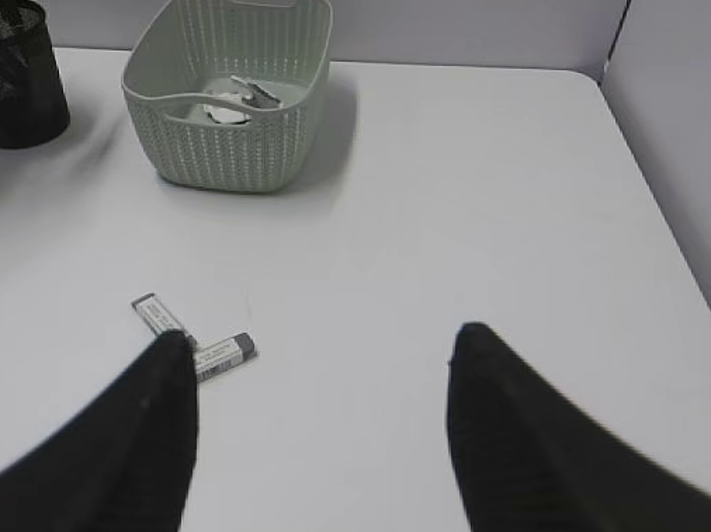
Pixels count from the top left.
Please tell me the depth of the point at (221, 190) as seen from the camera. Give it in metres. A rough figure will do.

0.56 metres.

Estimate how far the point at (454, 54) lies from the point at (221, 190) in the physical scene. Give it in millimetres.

314 millimetres.

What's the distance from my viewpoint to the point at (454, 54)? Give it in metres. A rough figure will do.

0.72 metres.

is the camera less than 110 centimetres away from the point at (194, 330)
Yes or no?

Yes.

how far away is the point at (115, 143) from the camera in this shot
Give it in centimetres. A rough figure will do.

60 centimetres.

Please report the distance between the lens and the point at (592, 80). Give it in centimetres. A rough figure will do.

72 centimetres.

